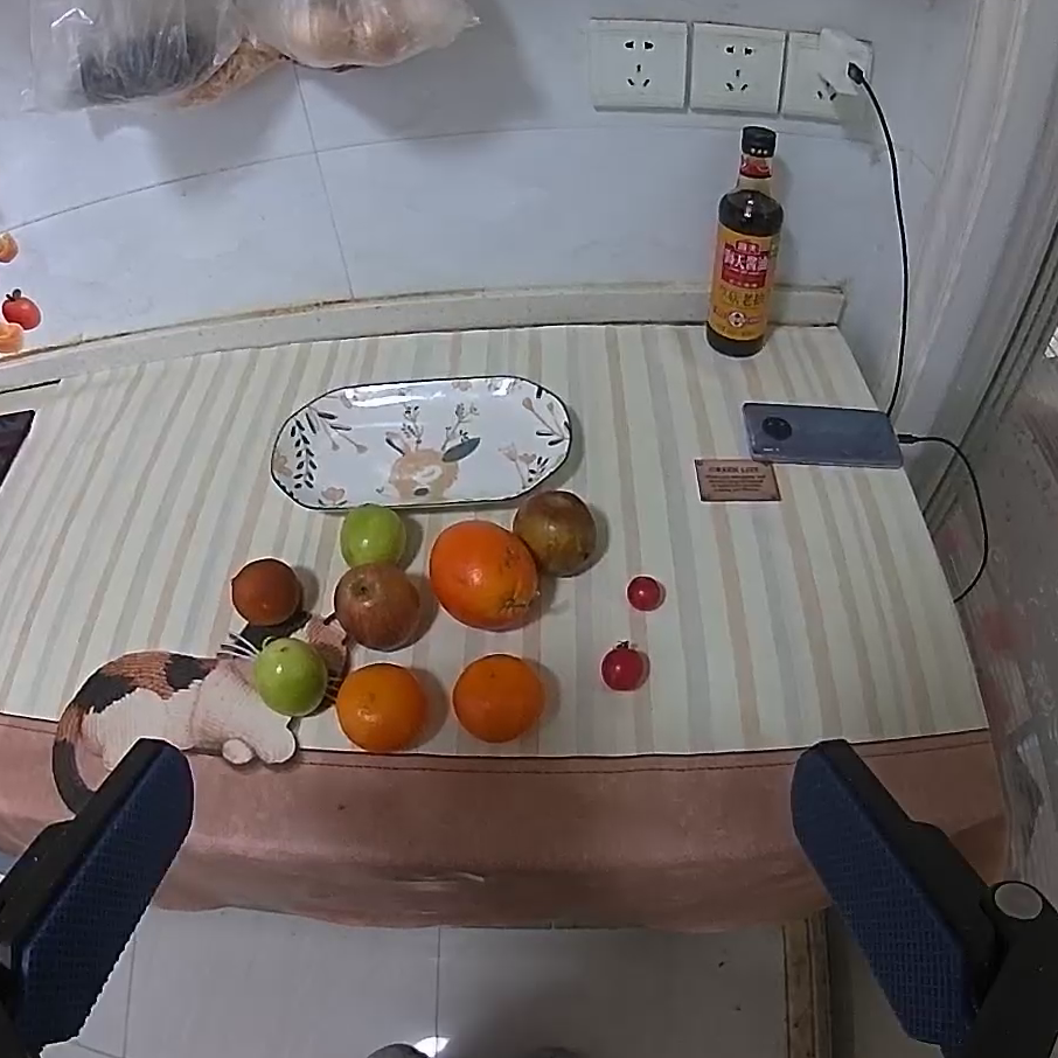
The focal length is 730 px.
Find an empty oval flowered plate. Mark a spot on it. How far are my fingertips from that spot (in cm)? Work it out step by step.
Where the fingertips would meet: pixel (497, 739), depth ≈ 12.9 cm
Empty oval flowered plate: pixel (425, 442), depth ≈ 67.7 cm
Ahead = object depth - fingertip depth = 67.7 - 12.9 = 54.8 cm
Right of the fingertips ≈ -6.3 cm
Down from the fingertips ≈ -12.9 cm
Straight-line distance = sqrt(ahead^2 + right^2 + down^2) = sqrt(54.8^2 + (-6.3)^2 + (-12.9)^2) = 56.6 cm
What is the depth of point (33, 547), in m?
0.659
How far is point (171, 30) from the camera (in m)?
0.424
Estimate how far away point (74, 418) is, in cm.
77.5
